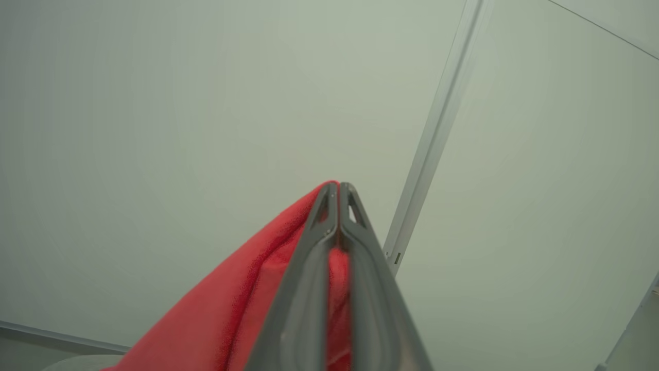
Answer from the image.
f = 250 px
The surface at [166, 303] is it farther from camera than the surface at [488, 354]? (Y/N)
N
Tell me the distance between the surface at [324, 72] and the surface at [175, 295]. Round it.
around 68 cm
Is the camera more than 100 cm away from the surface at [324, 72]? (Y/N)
N
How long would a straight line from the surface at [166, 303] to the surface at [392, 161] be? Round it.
around 70 cm
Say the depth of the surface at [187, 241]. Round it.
around 63 cm
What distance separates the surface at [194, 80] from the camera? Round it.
around 57 cm
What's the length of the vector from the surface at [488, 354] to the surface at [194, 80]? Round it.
around 114 cm
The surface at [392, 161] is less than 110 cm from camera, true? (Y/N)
Y
